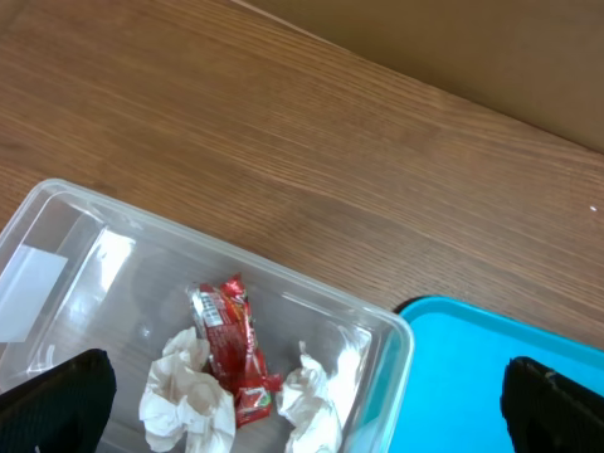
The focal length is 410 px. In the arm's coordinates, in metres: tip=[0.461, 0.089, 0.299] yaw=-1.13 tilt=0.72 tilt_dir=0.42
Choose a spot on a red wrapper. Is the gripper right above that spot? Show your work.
Red wrapper: at (220, 303)
Where the gripper would land: (300, 346)
Gap right in the picture ≈ -0.071 m
Gap up in the picture ≈ 0.035 m
Picture right, in the arm's axes = (cos(yaw), sin(yaw)) = (cos(-1.13), sin(-1.13)) = (0.427, -0.904)
Picture up, in the arm's axes = (-sin(yaw), cos(yaw)) = (0.904, 0.427)
Move = gap right × picture right + gap up × picture up = -0.071 × (0.427, -0.904) + 0.035 × (0.904, 0.427) = (0.001, 0.079) m
Goal = tip + move = (0.461, 0.089) + (0.001, 0.079) = (0.462, 0.168) m
Length of the move = √(0.001² + 0.079²) = 0.079 m
Lined up (within 0.02 m)? 0.079 ≥ 0.02, so no
